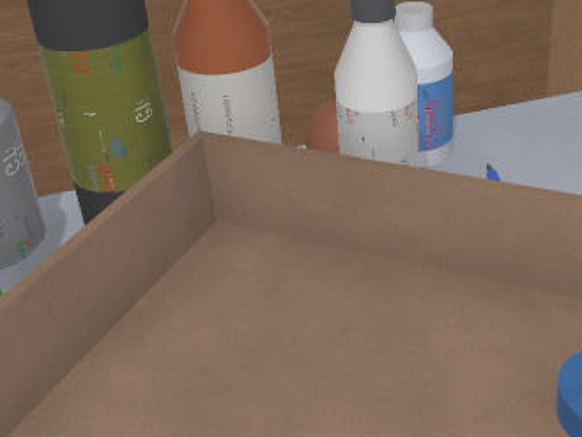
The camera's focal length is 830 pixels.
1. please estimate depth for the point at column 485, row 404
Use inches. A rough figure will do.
Around 18 inches
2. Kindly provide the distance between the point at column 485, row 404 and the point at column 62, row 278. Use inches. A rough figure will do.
Around 10 inches
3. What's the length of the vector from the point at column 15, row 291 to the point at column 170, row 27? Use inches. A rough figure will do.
Around 24 inches
